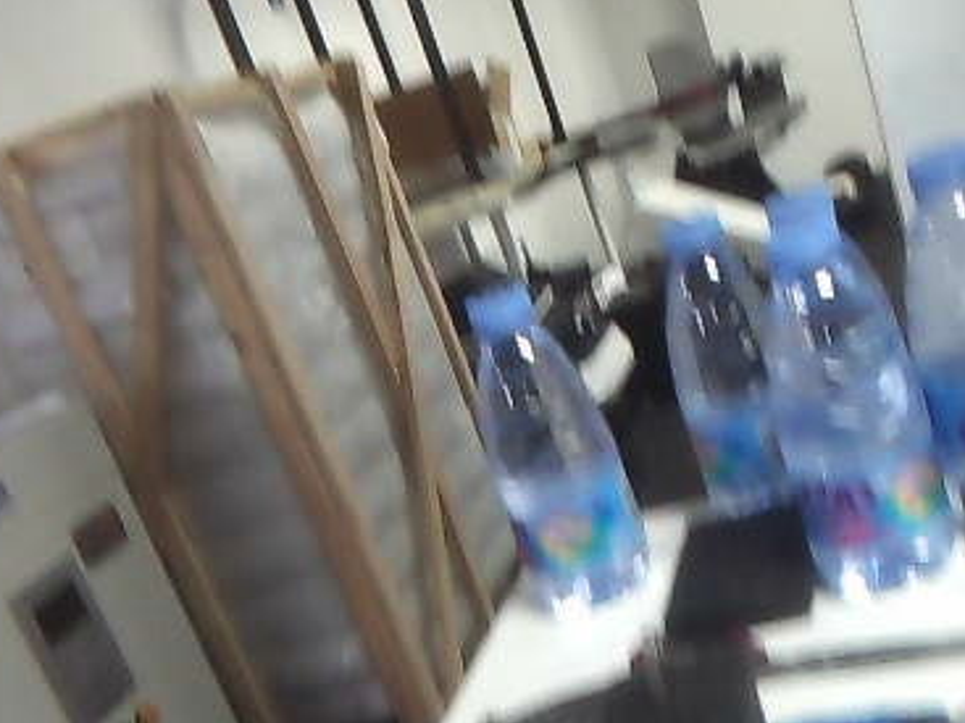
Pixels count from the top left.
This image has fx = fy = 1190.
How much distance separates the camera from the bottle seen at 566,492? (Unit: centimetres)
I'd say 62.7 centimetres.

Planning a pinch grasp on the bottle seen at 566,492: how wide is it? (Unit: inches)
Probably around 2.6 inches.

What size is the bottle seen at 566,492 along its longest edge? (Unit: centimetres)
It measures roughly 17.4 centimetres.

